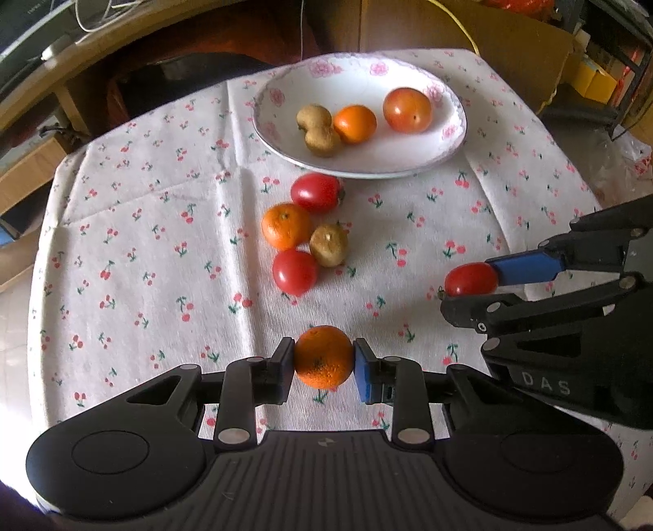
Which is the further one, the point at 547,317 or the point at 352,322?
the point at 352,322

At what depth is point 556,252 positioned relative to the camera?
127mm

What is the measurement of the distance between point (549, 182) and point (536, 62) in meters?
0.340

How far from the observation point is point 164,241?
21.4 centimetres

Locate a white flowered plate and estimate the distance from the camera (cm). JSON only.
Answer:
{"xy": [367, 174], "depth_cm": 18.7}

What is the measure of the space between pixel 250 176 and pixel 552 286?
0.838ft

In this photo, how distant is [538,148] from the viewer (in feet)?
0.790

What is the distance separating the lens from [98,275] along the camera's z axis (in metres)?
0.204

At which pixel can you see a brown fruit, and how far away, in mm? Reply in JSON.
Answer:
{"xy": [328, 244], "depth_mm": 185}

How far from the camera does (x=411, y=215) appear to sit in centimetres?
21.6

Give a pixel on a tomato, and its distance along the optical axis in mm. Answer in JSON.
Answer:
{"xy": [316, 191], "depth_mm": 199}

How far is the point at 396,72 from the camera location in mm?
254

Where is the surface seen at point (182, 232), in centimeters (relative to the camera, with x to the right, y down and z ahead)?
(-11.1, -3.3, 21.7)

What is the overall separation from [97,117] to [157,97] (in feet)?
0.320

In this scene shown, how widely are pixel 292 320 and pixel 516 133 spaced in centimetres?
28.7

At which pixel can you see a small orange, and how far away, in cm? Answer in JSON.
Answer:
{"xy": [324, 356], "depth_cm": 13.7}

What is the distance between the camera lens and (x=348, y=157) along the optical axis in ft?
0.751

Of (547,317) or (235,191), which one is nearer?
(547,317)

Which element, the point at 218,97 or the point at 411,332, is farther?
the point at 218,97

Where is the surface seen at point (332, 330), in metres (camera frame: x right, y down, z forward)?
(0.003, 0.027, 0.144)

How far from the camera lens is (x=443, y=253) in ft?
0.664
